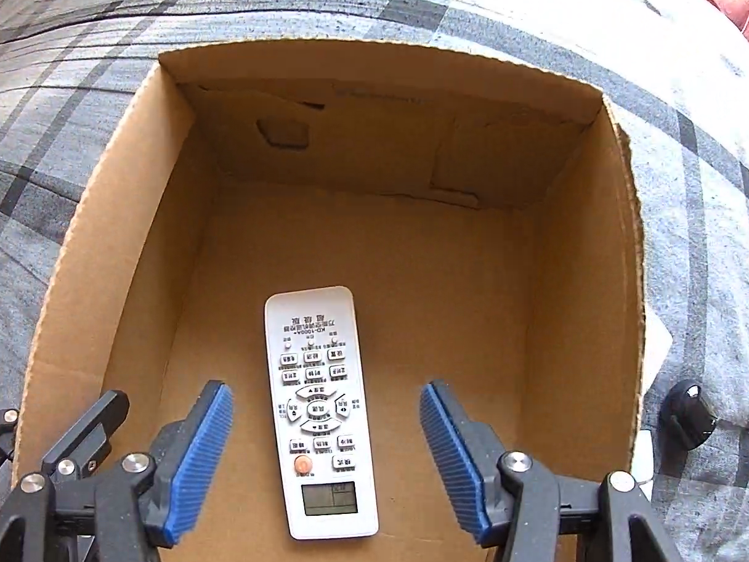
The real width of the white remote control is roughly 1.8 in.
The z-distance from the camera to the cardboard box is 8.4 in.
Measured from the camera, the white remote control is 7.4 in away.
